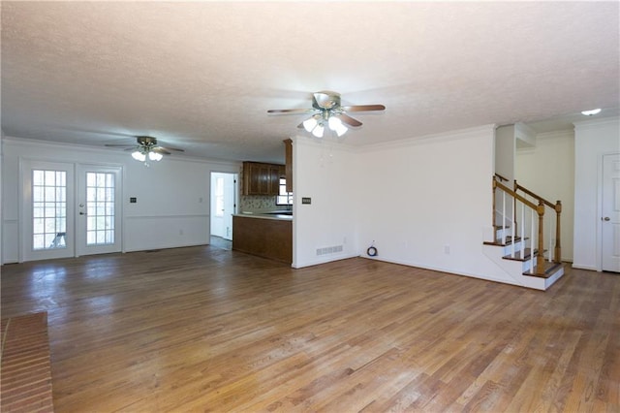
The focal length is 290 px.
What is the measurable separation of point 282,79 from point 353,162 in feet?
12.2

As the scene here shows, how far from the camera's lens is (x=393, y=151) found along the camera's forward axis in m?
5.66

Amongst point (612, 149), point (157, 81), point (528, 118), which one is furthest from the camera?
point (612, 149)

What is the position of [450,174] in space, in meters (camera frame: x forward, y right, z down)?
(4.90, 2.38, -0.55)

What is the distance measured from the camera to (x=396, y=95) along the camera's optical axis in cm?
309

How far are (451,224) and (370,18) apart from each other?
13.2 ft

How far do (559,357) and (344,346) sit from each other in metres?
1.69

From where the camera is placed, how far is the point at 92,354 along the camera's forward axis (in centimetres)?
233

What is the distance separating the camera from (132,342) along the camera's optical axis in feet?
8.29

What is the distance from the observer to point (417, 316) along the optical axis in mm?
3086

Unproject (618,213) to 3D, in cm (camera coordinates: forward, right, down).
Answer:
(475, 505, 12)

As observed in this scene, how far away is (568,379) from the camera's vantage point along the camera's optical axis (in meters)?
2.01

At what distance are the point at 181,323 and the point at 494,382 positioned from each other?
272 cm

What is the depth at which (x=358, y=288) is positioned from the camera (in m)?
4.06

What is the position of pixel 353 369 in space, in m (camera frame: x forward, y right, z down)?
(2.13, 0.32, 1.20)

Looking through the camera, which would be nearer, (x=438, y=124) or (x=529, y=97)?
(x=529, y=97)

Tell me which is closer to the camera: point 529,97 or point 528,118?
point 529,97

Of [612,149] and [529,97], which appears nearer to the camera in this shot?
[529,97]

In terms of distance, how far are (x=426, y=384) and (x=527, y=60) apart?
2577mm

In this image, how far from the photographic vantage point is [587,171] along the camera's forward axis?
499 centimetres

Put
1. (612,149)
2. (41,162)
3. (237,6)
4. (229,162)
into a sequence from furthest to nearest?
1. (229,162)
2. (41,162)
3. (612,149)
4. (237,6)

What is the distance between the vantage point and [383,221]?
5.93 m

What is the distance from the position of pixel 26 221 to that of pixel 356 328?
21.7ft
